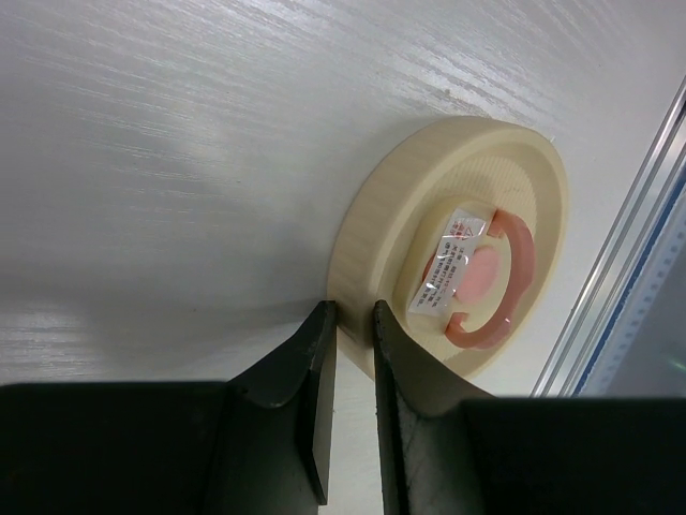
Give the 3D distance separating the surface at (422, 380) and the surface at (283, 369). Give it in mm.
approx. 28 millimeters
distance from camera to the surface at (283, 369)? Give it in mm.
approx. 87 millimeters
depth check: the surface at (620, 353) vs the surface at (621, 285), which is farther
the surface at (620, 353)
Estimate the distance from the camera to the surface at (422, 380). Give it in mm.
approx. 79 millimeters
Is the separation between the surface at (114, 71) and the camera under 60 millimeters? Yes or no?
no
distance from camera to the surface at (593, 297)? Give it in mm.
approx. 283 millimeters
